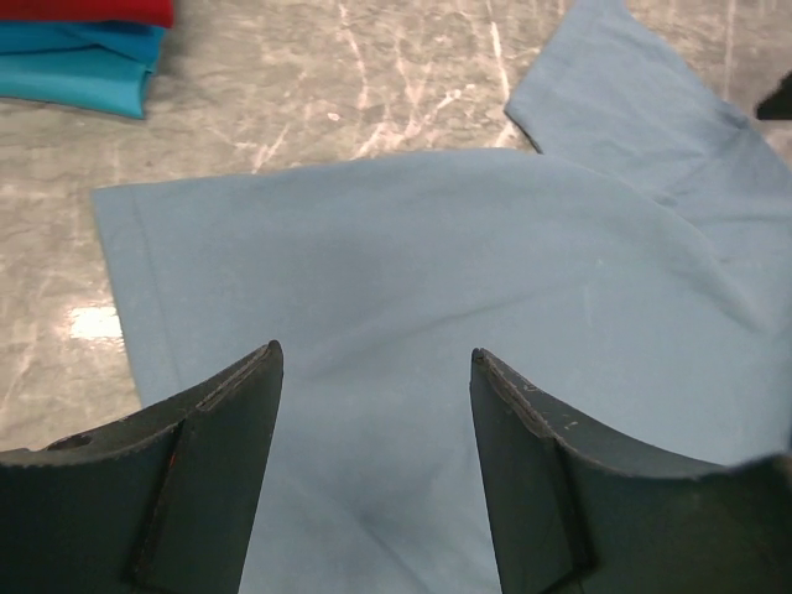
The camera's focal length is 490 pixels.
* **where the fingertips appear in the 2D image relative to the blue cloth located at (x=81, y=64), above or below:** below
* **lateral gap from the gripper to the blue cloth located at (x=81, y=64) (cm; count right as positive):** -18
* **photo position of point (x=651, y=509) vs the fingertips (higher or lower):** lower
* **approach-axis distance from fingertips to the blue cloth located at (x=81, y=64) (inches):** 8
